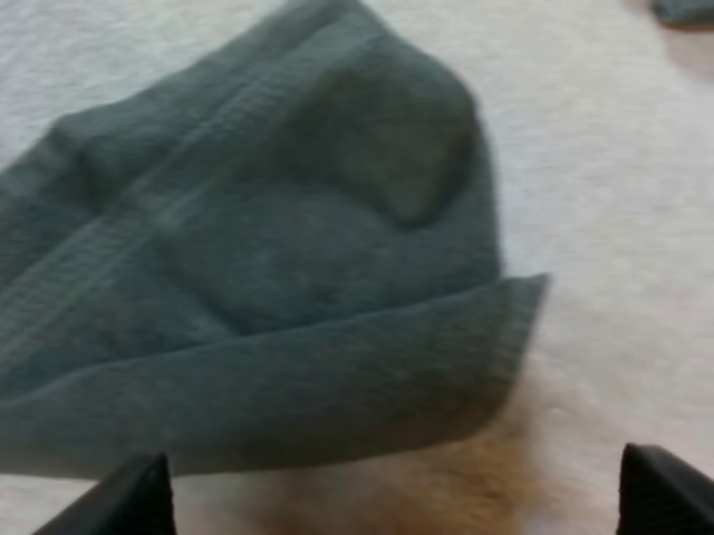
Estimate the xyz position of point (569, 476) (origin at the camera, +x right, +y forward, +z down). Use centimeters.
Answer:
(9.7, 32.6, 9.5)

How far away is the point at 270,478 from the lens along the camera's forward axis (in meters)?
0.305

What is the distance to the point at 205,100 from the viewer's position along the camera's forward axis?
33.5cm

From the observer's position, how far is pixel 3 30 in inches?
12.97

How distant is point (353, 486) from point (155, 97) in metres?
0.208

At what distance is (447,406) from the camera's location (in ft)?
1.049

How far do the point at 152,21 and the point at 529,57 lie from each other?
0.196 m

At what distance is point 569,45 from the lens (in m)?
0.371

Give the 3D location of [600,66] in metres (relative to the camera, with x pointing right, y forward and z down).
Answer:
(0.128, 0.371, -0.115)

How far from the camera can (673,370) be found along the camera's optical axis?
344 millimetres

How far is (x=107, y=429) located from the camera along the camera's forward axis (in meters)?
0.217

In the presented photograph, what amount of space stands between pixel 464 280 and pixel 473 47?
12.7 centimetres

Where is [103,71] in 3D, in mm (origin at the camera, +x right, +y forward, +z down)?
(-127, 332, -100)

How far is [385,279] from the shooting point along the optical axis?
32.5 centimetres

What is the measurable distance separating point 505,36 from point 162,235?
0.209 m

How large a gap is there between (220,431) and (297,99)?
0.165m

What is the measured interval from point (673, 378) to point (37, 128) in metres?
0.332

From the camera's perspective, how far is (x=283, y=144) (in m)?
0.335
